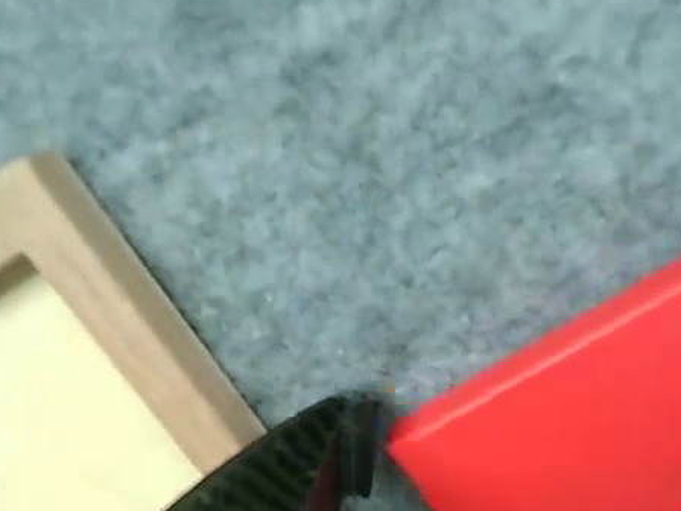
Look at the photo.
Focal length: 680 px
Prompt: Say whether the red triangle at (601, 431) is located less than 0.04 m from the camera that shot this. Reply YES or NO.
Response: NO

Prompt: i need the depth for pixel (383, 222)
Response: 10.3 cm

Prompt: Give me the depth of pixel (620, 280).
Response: 9.9 cm

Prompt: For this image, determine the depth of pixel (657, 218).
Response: 9.5 cm

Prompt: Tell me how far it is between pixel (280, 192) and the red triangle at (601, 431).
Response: 6.0 cm

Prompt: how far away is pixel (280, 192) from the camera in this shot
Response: 10.5 cm

